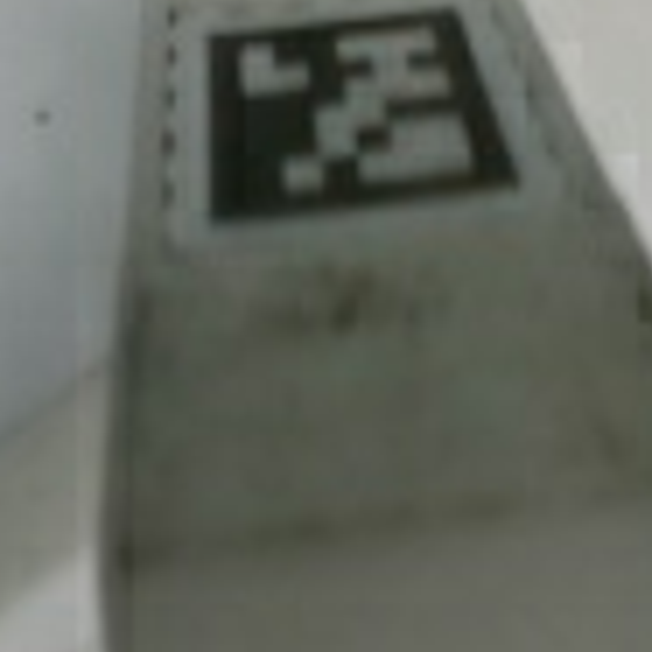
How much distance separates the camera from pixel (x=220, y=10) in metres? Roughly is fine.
0.09 m.
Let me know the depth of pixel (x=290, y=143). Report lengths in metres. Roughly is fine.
0.08 m.
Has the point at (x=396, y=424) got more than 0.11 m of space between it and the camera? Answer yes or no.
No.
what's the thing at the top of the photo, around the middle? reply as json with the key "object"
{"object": "black and white square fiducial marker"}
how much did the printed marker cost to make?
can't tell from a photo
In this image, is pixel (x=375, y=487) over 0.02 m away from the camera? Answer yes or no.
Yes.
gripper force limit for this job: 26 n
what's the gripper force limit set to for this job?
the gripper force limit is 26 n.
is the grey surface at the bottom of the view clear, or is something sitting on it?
it's clear, with nothing sitting on it.
